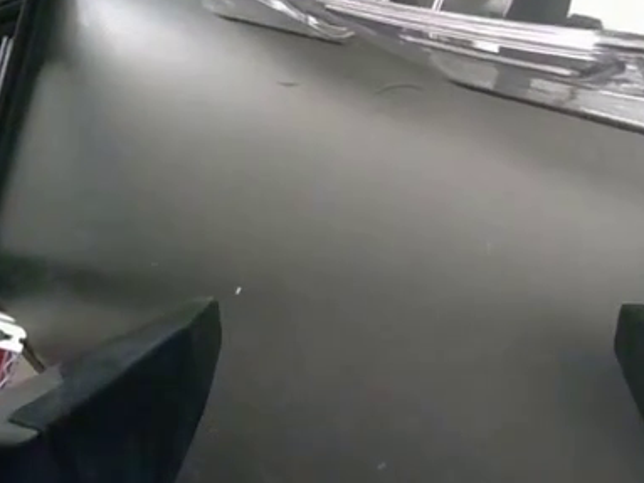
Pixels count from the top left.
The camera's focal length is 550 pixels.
[INFO] camera depth of the spot at (643,251): 170 millimeters
[INFO] depth gap the spot at (369,305) vs the spot at (488,403): 37 millimeters
[INFO] the spot at (93,424) depth estimate: 68 millimeters
[INFO] nearer to lens (the spot at (392,337) / the spot at (83,323)): the spot at (392,337)
[INFO] the spot at (397,221) distance from lens: 230 millimeters
